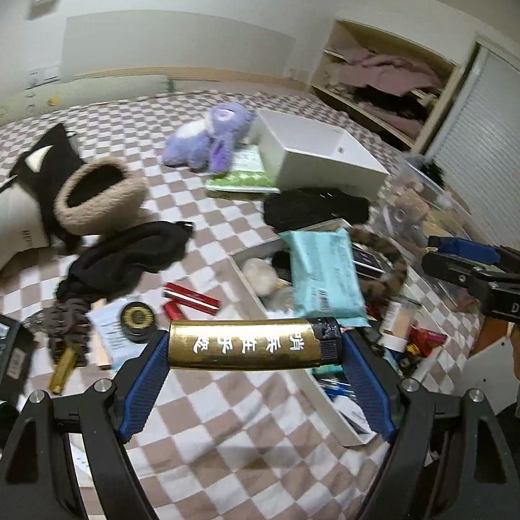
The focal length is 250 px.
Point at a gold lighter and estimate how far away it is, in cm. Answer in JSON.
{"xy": [255, 345], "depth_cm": 10.4}
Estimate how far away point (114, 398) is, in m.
0.063
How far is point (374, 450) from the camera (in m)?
0.251
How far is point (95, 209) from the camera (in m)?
0.293
